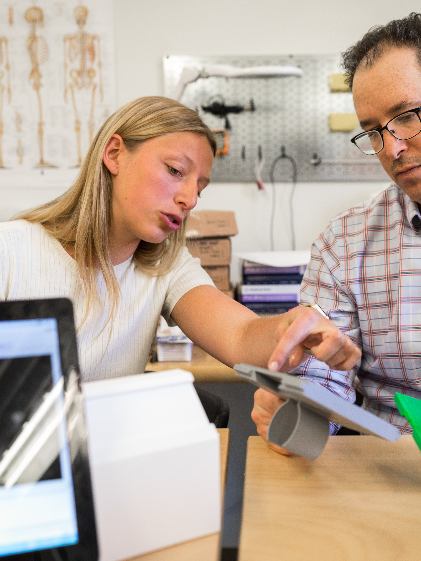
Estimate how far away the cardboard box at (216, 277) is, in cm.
200.6
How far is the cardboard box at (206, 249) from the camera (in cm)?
200.4
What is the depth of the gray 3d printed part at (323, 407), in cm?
60.6
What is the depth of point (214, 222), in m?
1.992
